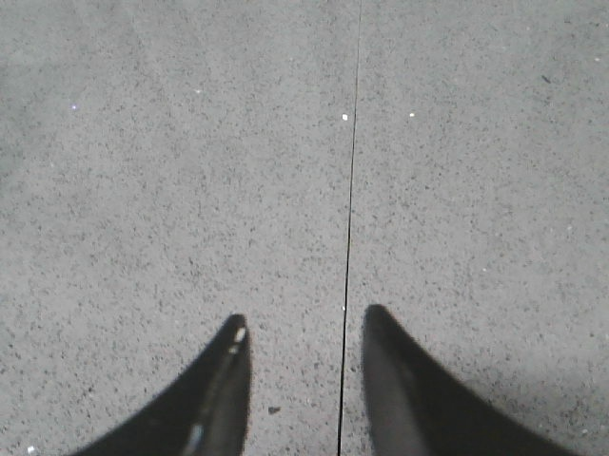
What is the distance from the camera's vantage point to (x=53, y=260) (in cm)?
37.4

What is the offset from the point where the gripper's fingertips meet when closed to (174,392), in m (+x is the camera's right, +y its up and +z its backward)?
(-0.024, 0.003, 0.038)

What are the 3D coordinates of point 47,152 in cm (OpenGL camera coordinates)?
(-23.7, 6.0, -43.9)

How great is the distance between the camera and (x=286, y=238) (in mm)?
362

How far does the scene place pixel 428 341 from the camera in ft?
1.011

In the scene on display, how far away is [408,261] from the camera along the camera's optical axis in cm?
34.1

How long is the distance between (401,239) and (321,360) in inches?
4.23

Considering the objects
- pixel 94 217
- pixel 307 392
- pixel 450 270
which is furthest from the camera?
pixel 94 217

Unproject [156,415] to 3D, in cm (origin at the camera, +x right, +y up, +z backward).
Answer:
(-2.2, -3.0, -7.2)

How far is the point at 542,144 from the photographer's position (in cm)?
38.5

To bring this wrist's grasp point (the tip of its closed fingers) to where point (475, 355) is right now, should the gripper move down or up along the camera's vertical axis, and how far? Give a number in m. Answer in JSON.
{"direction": "down", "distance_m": 0.057}

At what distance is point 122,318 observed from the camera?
1.114 feet

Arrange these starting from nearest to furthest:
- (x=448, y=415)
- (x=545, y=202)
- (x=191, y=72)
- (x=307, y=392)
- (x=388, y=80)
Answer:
1. (x=448, y=415)
2. (x=307, y=392)
3. (x=545, y=202)
4. (x=388, y=80)
5. (x=191, y=72)

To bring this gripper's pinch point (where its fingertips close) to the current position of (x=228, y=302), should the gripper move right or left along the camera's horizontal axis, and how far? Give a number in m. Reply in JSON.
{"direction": "left", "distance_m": 0.055}

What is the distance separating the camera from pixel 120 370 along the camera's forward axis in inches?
12.57

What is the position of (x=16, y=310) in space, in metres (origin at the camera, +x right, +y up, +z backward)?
(-0.212, -0.069, -0.352)

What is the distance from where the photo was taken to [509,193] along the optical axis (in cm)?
36.3

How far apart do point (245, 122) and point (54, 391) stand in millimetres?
263

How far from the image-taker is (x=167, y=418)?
7.1cm

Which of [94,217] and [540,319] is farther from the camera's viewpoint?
[94,217]

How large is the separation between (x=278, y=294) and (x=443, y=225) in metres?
0.135

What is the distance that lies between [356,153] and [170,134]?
0.173 m

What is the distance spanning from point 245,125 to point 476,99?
0.685ft

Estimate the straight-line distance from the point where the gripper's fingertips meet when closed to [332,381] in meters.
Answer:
0.199

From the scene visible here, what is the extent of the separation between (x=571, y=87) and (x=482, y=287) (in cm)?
21.8

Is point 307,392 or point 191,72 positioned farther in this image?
point 191,72

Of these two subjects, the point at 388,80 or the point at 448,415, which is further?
the point at 388,80
